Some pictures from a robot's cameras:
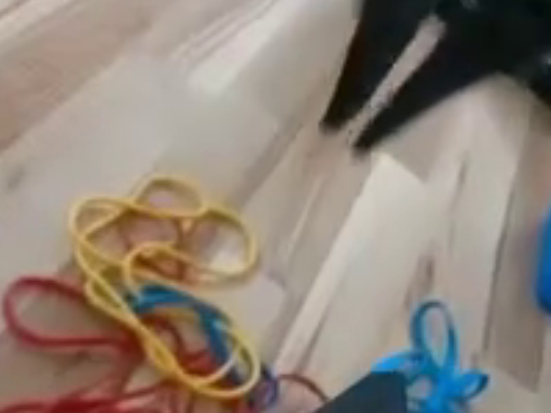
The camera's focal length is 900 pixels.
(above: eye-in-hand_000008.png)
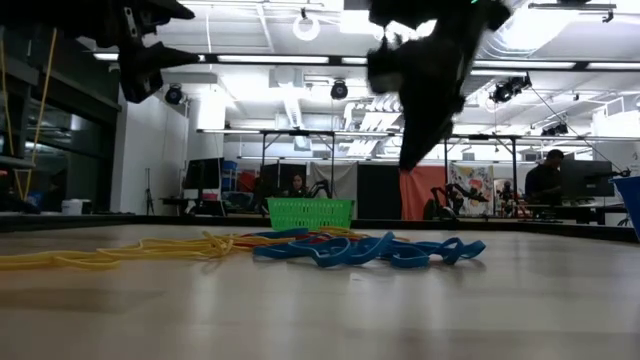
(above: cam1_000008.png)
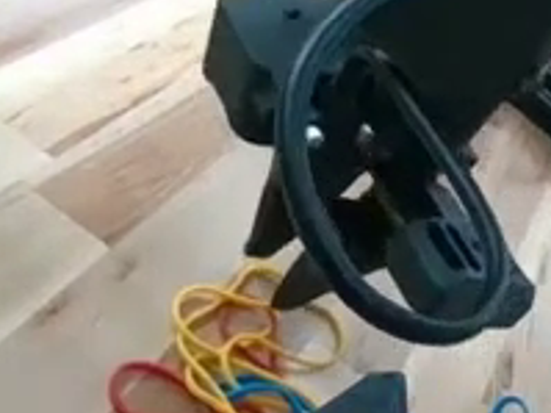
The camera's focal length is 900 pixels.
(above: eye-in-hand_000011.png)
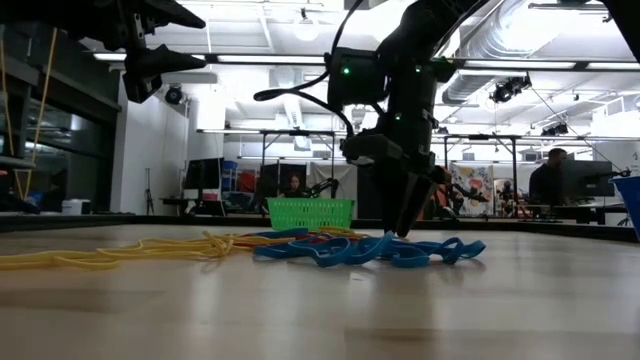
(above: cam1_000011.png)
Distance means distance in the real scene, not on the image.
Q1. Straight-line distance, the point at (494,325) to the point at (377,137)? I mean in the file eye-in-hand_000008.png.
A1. As the crow flies, the point at (494,325) to the point at (377,137) is 6.7 in.

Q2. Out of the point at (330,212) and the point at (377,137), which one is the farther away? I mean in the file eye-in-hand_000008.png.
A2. Comparing the point at (330,212) with the point at (377,137), the object at greater depth is the point at (330,212).

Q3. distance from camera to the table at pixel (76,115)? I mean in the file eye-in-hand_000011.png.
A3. The camera's distance to the table at pixel (76,115) comes out to 17.4 in.

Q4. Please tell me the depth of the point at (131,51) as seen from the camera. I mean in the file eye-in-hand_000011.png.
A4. The distance between the lens and the point at (131,51) is 19.5 in.

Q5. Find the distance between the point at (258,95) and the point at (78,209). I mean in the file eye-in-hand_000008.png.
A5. The actual distance between the point at (258,95) and the point at (78,209) is close to 5.7 in.

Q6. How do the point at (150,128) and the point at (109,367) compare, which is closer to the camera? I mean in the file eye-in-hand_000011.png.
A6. Of the point at (150,128) and the point at (109,367), nearest the camera position is the point at (109,367).

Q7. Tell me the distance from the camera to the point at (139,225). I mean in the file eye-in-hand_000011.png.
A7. As far as I can tell, the point at (139,225) is 16.3 in from the camera.

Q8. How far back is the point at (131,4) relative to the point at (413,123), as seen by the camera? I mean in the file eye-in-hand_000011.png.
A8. The distance from the camera to the point at (131,4) exceeds that to the point at (413,123) by 7.9 in.

